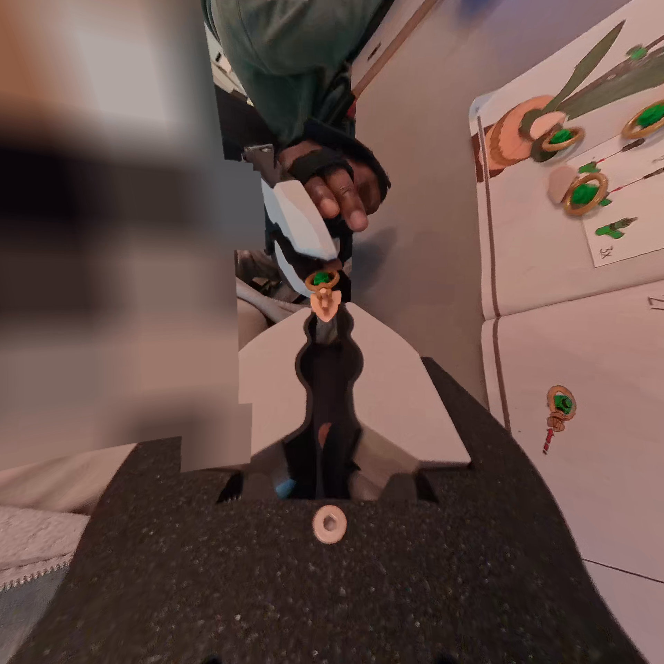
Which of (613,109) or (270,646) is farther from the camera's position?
(613,109)

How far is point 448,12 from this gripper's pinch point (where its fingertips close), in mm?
515

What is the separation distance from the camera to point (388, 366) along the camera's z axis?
90mm

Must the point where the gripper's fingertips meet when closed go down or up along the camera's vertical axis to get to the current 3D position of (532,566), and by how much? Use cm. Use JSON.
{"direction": "down", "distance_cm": 4.8}

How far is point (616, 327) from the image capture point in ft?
0.363

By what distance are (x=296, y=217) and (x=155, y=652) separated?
0.149 meters

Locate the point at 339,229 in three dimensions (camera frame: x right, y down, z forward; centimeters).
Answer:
(0.6, -7.4, 20.0)

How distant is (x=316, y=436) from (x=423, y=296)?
0.143 metres

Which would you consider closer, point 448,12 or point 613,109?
point 613,109

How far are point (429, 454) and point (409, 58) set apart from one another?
57.2 centimetres

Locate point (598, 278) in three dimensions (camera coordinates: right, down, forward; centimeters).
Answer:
(11.7, -2.4, 12.2)

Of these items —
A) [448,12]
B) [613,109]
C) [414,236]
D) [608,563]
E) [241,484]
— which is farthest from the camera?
[448,12]

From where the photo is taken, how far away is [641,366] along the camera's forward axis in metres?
0.101

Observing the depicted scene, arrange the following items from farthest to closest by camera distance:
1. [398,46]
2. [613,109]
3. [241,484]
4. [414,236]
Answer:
[398,46]
[414,236]
[613,109]
[241,484]

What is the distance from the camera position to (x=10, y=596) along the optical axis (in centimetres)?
15.6

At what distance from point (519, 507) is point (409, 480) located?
0.85 inches

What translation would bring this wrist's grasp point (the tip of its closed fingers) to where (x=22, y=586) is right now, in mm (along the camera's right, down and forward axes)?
(-178, 158, 18)

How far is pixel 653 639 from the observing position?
7.7cm

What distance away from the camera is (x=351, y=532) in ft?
0.159

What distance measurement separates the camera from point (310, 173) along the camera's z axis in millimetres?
173

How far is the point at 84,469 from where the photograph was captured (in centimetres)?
19.8

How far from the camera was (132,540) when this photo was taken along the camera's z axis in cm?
5.0

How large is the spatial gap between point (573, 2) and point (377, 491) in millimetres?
374

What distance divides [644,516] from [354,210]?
18.4 centimetres

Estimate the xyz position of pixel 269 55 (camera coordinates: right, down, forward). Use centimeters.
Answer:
(-14.6, -65.0, 65.5)

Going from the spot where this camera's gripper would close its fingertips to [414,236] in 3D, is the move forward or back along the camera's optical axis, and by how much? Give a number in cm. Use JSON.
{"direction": "forward", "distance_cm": 8.8}
